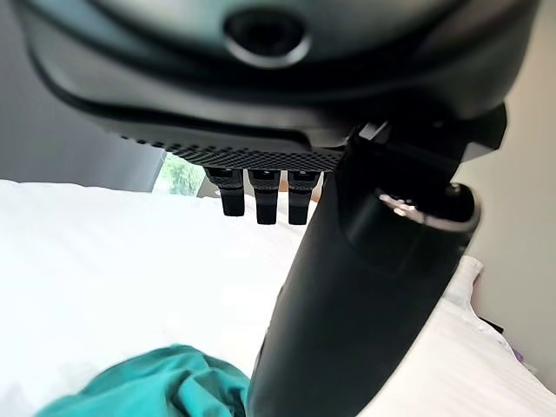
the surface at 230,281 distance from lens ... 0.442 m.
sensor-to-surface at 365,129 distance ... 0.060 m.
the surface at 100,355 z distance from camera ... 0.236 m.
distance camera to the surface at 228,340 ... 0.315 m.
